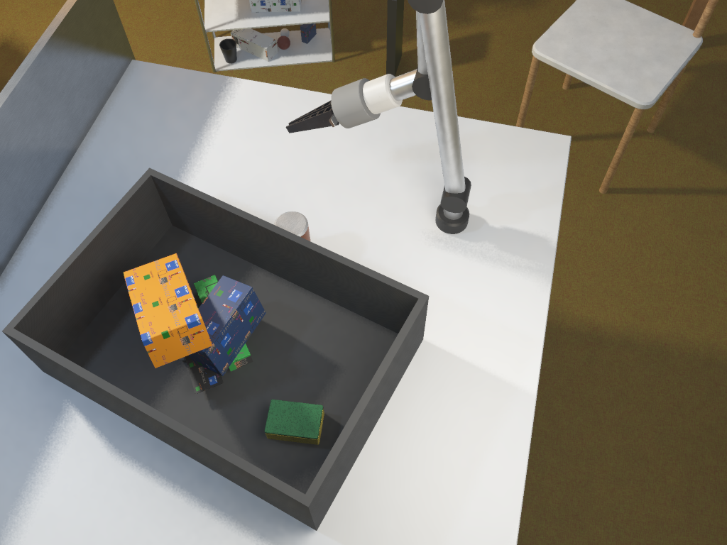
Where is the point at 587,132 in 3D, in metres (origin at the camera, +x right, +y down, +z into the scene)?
(0.876, -0.549, 2.739)

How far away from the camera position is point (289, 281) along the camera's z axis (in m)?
1.410

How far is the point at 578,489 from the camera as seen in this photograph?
79.79 inches

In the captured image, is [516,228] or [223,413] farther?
[516,228]

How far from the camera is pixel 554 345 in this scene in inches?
89.14

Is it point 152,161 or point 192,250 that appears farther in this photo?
point 152,161

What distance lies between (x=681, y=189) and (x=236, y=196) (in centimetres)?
180.4

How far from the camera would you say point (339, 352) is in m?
1.327

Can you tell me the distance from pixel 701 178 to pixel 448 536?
1.999 meters

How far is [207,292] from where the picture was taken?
135.9 centimetres

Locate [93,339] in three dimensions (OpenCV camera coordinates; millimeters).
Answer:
(-520, 129, 1349)

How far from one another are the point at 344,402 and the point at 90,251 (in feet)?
1.768

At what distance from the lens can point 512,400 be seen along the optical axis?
1.275m

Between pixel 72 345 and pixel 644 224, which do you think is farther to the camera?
pixel 644 224

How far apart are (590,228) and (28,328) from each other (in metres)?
1.914

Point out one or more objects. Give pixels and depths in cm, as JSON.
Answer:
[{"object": "box", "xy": [228, 323], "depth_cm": 122.7}]

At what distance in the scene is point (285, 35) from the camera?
3009 millimetres

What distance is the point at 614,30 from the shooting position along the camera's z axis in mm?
2363
